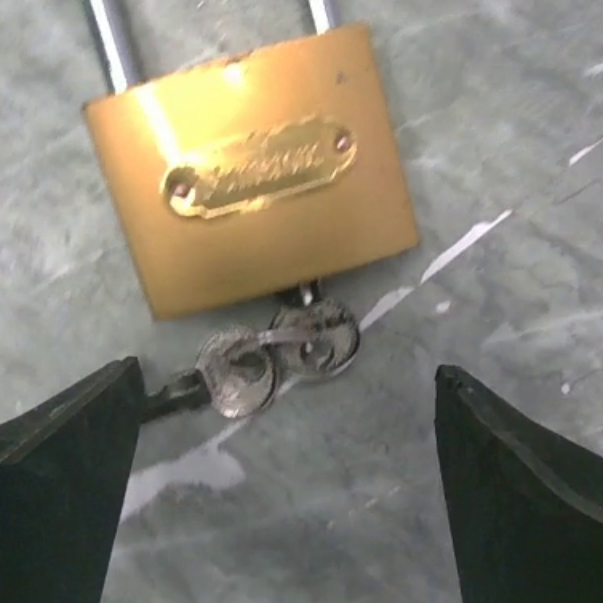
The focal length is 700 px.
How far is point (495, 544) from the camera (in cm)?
10.0
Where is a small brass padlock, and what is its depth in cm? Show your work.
Pixel: (243, 143)
Edge pixels: (86, 123), (372, 52)
Size in pixels = sqrt((372 - 86)**2 + (123 - 52)**2) = 295 px
True size ~ 5.6 cm
Depth = focal length * true size / size in pixels = 700 * 5.6 / 295 = 13.3 cm
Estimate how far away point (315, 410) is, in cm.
16.0
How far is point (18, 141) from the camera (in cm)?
14.4
